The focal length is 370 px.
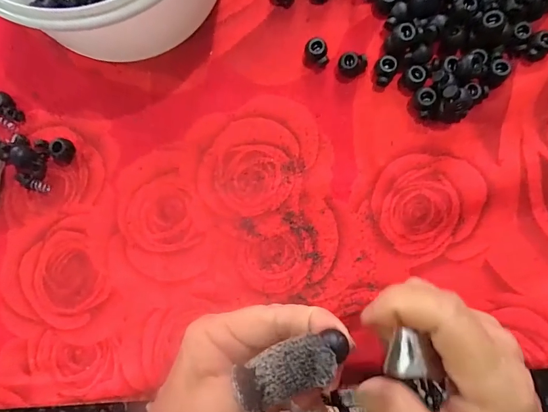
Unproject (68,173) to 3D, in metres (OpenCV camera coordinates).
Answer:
(-0.147, -0.023, 0.264)

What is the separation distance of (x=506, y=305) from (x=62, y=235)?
0.991 ft

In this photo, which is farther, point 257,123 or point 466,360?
point 257,123

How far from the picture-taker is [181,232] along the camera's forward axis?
0.835 ft

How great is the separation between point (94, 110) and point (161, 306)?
0.149 meters

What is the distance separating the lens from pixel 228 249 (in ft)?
0.832

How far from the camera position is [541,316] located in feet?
0.759

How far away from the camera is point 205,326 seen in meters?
0.191

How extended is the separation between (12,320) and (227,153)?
0.187 metres

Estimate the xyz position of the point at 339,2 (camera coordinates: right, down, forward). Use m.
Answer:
(0.047, -0.145, 0.262)

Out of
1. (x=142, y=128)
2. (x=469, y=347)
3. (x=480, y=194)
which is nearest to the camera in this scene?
(x=469, y=347)

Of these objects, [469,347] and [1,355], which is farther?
[1,355]

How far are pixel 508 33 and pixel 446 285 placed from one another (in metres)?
0.170

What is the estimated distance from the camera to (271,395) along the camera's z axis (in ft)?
0.528

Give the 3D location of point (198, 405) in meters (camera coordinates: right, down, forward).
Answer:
(-0.033, 0.088, 0.162)

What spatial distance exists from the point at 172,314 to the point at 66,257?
8.6 cm

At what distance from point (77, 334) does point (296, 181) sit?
18.4 centimetres

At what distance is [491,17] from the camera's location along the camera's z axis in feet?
0.760

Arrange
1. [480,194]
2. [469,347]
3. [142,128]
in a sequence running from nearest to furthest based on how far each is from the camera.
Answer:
[469,347], [480,194], [142,128]

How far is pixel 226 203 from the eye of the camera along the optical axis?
257mm

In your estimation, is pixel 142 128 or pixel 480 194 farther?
pixel 142 128

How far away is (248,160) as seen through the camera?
0.261 m

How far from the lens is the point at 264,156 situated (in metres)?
0.261
